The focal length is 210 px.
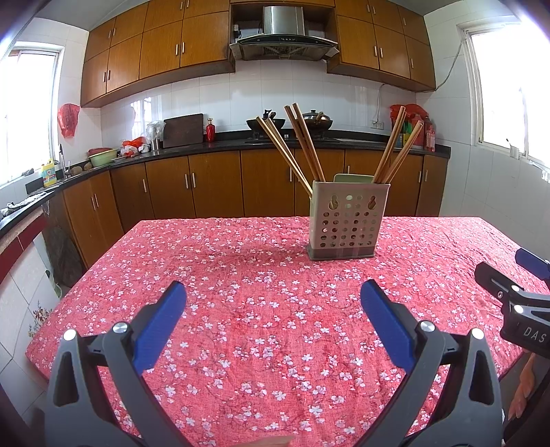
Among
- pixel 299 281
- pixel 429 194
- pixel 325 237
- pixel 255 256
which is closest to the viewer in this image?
pixel 299 281

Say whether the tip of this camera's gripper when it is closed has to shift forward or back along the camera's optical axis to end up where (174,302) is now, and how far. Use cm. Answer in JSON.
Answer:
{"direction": "back", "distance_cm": 3.6}

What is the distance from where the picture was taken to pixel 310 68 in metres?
1.627

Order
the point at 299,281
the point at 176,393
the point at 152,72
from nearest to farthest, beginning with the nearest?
1. the point at 176,393
2. the point at 299,281
3. the point at 152,72

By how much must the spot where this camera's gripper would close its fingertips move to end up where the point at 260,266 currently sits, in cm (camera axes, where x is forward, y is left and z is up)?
(23.2, 2.4, -3.8)

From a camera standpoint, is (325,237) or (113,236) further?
(113,236)

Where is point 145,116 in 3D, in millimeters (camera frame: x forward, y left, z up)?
(1691, 1342, 1132)

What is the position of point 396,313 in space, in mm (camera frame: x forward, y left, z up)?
(75, -53, -39)

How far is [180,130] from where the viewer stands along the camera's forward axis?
1.739 meters

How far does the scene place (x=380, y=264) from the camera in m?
0.352

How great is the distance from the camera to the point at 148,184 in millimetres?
1440

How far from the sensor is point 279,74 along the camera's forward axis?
164.3 cm

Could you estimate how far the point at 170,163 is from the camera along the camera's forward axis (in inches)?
54.75

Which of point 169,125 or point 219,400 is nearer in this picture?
point 219,400

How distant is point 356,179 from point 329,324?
0.848ft

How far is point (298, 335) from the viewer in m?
0.229

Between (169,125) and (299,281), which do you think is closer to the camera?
(299,281)

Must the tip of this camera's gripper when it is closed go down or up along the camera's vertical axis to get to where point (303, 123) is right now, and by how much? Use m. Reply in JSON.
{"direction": "up", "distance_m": 0.176}

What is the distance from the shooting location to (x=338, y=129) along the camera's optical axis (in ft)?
6.209

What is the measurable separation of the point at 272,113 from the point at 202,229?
4.025 ft

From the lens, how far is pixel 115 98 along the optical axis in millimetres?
1471

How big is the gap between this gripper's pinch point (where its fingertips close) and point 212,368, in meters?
0.148

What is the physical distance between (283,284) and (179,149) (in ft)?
5.195

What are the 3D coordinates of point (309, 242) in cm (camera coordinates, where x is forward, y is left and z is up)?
(39.4, -6.6, -3.4)

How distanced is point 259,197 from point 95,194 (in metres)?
1.323

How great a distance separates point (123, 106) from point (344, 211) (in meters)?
2.527

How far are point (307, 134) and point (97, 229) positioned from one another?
1.695m
